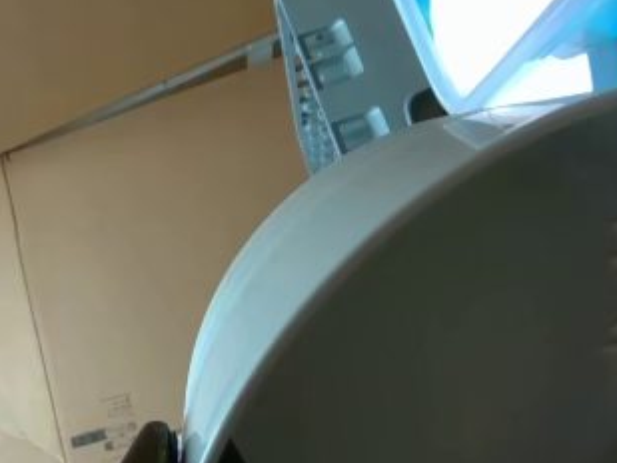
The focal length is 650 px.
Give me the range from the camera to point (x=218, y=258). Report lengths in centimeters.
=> I'd say 109.3 cm.
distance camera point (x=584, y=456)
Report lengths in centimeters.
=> About 15.4 cm.
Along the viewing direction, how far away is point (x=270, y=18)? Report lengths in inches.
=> 35.9 in or so.
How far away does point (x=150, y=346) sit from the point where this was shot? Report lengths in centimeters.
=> I'd say 107.6 cm.
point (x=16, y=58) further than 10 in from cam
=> yes
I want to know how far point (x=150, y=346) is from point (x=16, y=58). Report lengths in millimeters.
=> roughly 534 mm
